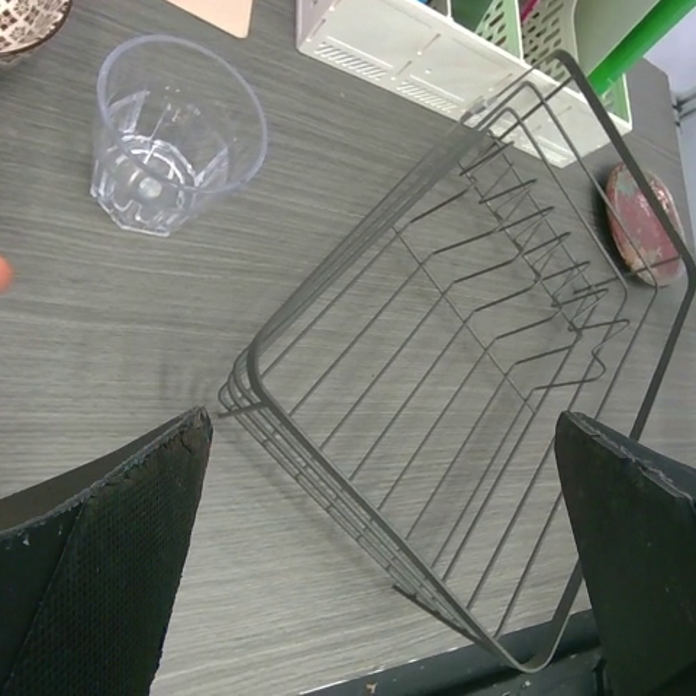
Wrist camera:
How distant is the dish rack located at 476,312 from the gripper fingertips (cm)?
about 36.6 centimetres
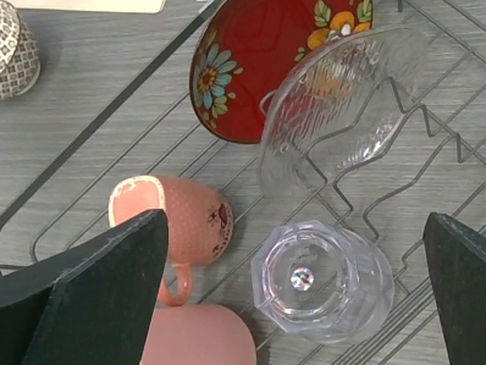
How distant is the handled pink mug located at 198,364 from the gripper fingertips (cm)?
about 18.3 centimetres
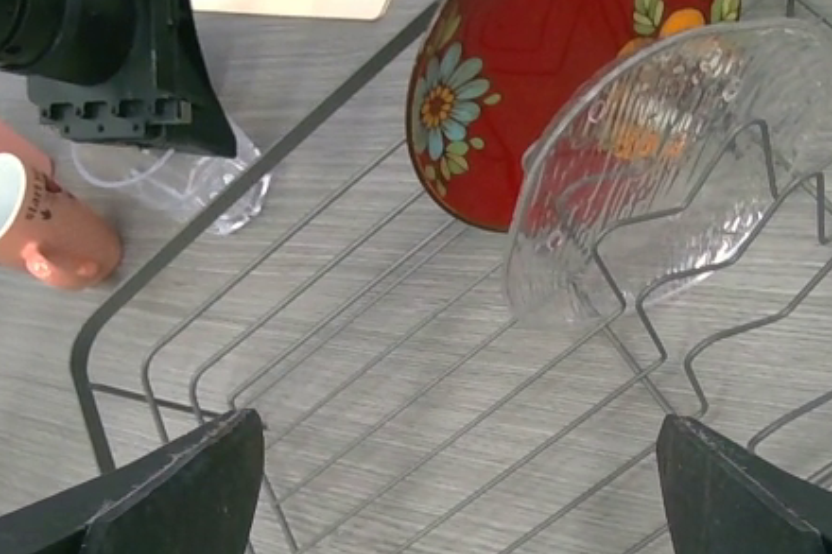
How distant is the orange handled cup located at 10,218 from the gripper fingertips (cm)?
about 41.1 centimetres
